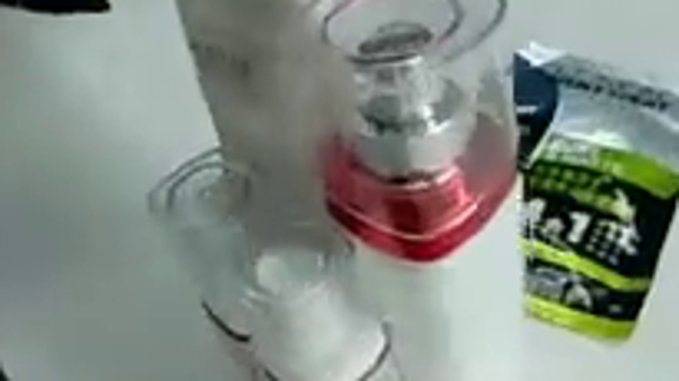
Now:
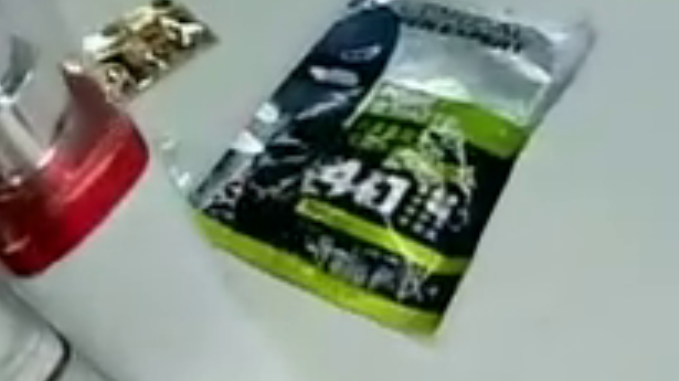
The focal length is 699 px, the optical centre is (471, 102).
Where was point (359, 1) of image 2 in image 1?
[518, 63]
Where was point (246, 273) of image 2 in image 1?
hidden
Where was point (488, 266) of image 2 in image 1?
[664, 288]
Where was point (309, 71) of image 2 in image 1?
hidden
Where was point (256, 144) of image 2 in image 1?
hidden
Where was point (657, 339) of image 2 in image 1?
out of view
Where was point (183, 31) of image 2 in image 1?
hidden
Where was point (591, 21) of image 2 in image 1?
out of view
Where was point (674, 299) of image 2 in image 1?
out of view
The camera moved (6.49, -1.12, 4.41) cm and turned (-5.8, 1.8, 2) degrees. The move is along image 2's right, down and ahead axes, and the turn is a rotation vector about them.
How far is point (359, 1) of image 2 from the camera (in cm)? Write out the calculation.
Same point in image 1: (518, 63)
Lens distortion: small
With the camera's turn undone = (518, 63) rotated by (5.8, -1.8, -2) degrees = (494, -10)
Parallax in x = 494 - 359 = 135 px
Pixels from centre = 494 - 471 = 23 px
Depth = (focal length * move right - pixels from centre * move ahead) / parallax = (699 * 6.49 - 23 * 4.41) / 135 = (4536.51 - 101.43) / 135 = 4435.08 / 135 = 32.9 cm
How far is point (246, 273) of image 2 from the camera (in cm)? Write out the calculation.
Same point in image 1: hidden, so can't triangulate
Depth ≈ 23.5 cm
